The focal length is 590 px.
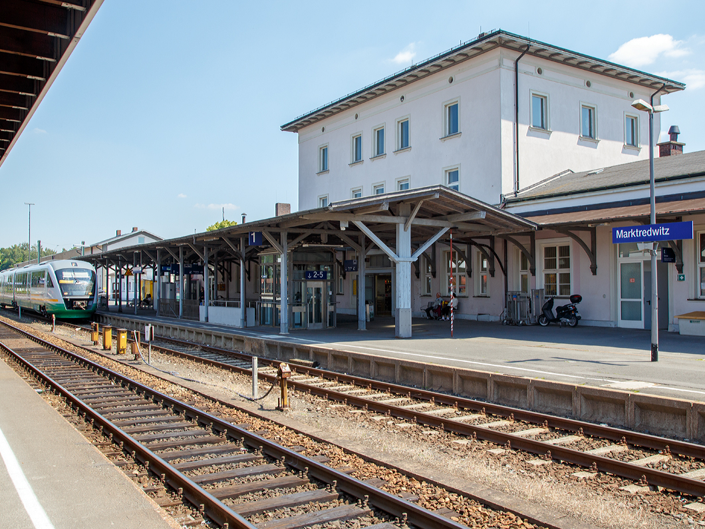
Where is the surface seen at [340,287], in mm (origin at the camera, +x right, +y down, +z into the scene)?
(-707, 1423, 36152)

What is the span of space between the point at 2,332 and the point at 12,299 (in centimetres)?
1834

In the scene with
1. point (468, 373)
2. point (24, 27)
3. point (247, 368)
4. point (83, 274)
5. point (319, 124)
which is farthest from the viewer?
point (319, 124)

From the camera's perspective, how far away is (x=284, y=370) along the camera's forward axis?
936cm

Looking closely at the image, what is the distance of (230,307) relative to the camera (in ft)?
84.6

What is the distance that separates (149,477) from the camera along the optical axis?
6429 millimetres

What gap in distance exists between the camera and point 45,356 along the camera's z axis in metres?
17.2

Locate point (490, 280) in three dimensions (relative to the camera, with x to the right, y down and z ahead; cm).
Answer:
(580, 67, 2465)

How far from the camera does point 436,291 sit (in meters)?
28.1

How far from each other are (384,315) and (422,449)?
82.8 ft

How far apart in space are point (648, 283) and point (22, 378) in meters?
17.8

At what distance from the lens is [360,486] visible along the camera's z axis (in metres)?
5.53

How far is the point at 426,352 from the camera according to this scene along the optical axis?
14.4 m

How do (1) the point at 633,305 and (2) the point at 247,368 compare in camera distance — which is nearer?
(2) the point at 247,368

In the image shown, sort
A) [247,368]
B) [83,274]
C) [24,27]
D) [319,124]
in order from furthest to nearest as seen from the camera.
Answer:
1. [319,124]
2. [83,274]
3. [247,368]
4. [24,27]

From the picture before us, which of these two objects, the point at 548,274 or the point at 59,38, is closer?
the point at 59,38

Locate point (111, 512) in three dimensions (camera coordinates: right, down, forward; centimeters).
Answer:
(-198, 204, 489)

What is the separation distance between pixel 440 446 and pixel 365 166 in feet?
86.3

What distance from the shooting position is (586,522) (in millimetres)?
4931

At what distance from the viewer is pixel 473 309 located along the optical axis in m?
25.5

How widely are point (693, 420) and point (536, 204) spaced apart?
50.5 feet

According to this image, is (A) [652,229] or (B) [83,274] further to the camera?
(B) [83,274]

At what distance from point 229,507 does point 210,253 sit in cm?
2489
